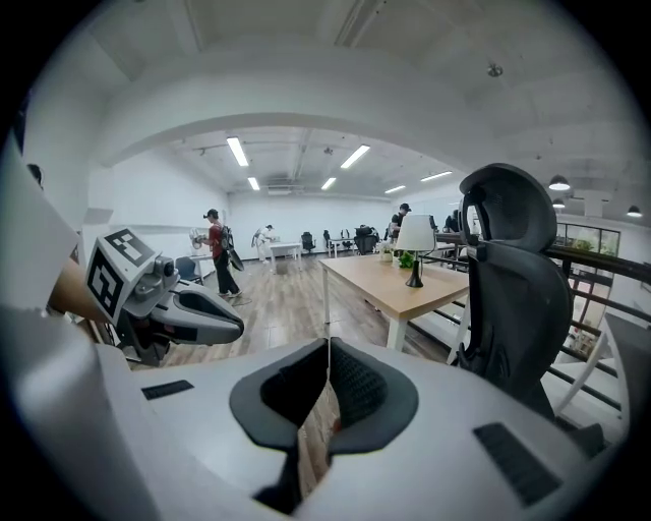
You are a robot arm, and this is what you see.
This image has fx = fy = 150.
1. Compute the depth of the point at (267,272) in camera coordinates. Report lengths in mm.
4436 millimetres from the camera.
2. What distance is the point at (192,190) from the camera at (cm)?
It's roughly 327.7 centimetres from the lens.
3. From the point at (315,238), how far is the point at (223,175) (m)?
4.406 metres or so.
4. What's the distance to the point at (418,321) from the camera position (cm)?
166.1 centimetres or so.
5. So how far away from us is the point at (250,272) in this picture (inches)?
Looks like 175.9 inches.
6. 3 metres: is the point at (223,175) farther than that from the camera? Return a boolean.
True
